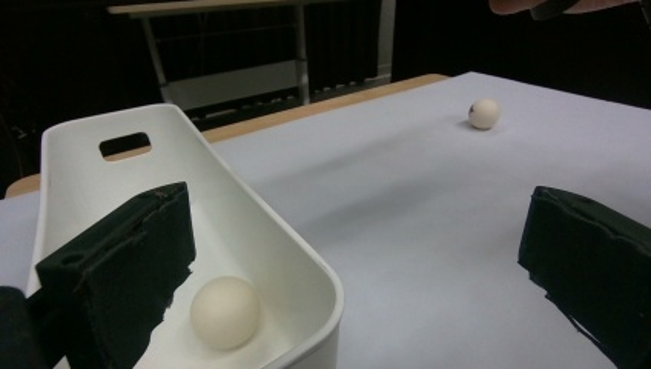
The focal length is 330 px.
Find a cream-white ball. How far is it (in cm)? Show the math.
Position in the image: (224, 309)
Endpoints: (201, 288), (249, 336)
Apparent size = sqrt((249 - 201)**2 + (336 - 288)**2) = 68 px
Physical size ~ 4.2 cm
Distance from the camera = focal length * physical size / apparent size = 330 * 4.2 / 68 = 20.4 cm
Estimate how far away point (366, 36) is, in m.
2.656
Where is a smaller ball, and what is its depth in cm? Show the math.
Position in the image: (484, 109)
Endpoints: (469, 113), (499, 113)
Apparent size = 499 - 469 = 30 px
Physical size ~ 3.9 cm
Distance from the camera = focal length * physical size / apparent size = 330 * 3.9 / 30 = 42.9 cm
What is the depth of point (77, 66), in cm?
149.0
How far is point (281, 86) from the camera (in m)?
2.011
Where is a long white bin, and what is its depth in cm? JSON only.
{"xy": [252, 249], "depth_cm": 19.9}
